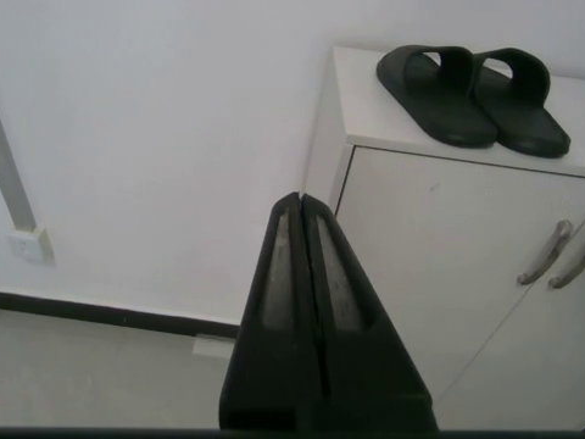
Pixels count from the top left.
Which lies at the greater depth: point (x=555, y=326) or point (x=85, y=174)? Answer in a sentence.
Between point (x=555, y=326) and point (x=85, y=174), the one lying at greater depth is point (x=85, y=174).
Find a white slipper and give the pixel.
I can't see the white slipper here.
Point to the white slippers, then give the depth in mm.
I don't see the white slippers anywhere in the frame.
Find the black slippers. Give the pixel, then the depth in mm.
(x=474, y=94), 467 mm
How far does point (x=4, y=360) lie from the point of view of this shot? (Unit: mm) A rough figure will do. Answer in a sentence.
The range from the camera to point (x=4, y=360) is 921 mm.
